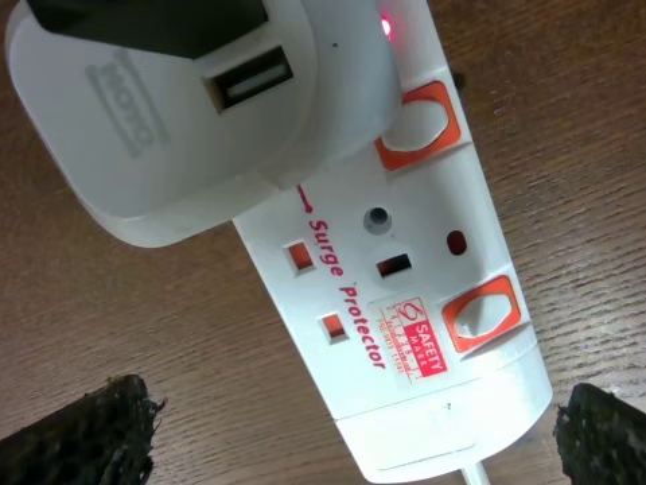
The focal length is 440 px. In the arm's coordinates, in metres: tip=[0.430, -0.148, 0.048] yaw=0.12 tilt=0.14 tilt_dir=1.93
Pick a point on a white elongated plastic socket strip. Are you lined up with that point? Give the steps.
White elongated plastic socket strip: pixel (392, 310)
Spot straight below the gripper: (364, 338)
Gap right in the image: about 0.007 m
Gap up in the image: about 0.009 m
Image right, in the arm's axes = (cos(yaw), sin(yaw)) = (cos(0.12), sin(0.12)) = (0.993, 0.120)
Image up, in the arm's axes = (-sin(yaw), cos(yaw)) = (-0.120, 0.993)
Move = gap right * image right + gap up * image up = 0.007 * (0.993, 0.120) + 0.009 * (-0.120, 0.993) = (0.006, 0.010) m
Goal = tip + move = (0.430, -0.148) + (0.006, 0.010) = (0.436, -0.138) m
Length of the move = sqrt(0.006^2 + 0.010^2) = 0.012 m
Lined up (within 0.02 m)? 0.012 < 0.02, so yes
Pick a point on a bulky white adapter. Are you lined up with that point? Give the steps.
Bulky white adapter: pixel (190, 109)
Spot straight below the gripper: (364, 338)
Gap right in the image: about -0.028 m
Gap up in the image: about 0.061 m
Image right, in the arm's axes = (cos(yaw), sin(yaw)) = (cos(0.12), sin(0.12)) = (0.993, 0.120)
Image up, in the arm's axes = (-sin(yaw), cos(yaw)) = (-0.120, 0.993)
Move = gap right * image right + gap up * image up = -0.028 * (0.993, 0.120) + 0.061 * (-0.120, 0.993) = (-0.035, 0.057) m
Goal = tip + move = (0.430, -0.148) + (-0.035, 0.057) = (0.395, -0.091) m
Length of the move = sqrt((-0.035)^2 + 0.057^2) = 0.067 m
Lined up (within 0.02 m)? 0.067 >= 0.02, so no
